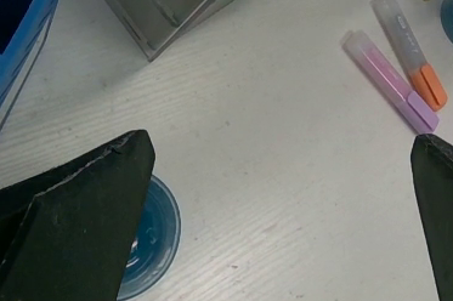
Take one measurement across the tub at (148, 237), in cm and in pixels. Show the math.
Physical size ≈ 5.1 cm
Edge pixels: (141, 293), (170, 190)
Apparent size = √((170 - 141)² + (293 - 190)²) = 107 px
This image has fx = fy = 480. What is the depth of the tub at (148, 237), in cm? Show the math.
Distance = focal length × physical size / apparent size = 480 × 5.1 / 107 = 22.9 cm
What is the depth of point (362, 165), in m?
0.404
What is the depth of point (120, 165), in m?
0.126
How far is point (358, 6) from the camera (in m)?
0.444
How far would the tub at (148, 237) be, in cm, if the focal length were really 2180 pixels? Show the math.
Distance = focal length × physical size / apparent size = 2180 × 5.1 / 107 = 103.9 cm
